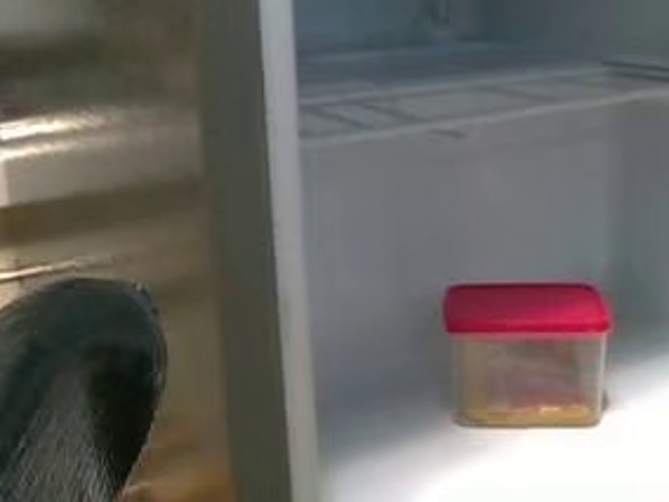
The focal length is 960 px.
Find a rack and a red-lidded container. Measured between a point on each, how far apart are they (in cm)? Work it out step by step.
Rack: pixel (462, 86), depth ≈ 57.6 cm
Red-lidded container: pixel (531, 340), depth ≈ 52.5 cm
Offset in the image plane ≈ 15.1 cm
Depth offset = 57.6 − 52.5 = 5.1 cm
Distance = √(offset in the image plane² + depth offset²) = √(15.1² + 5.1²) = 15.9 cm
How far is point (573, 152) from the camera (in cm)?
64.5
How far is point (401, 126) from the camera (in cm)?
46.8
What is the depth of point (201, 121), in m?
0.304
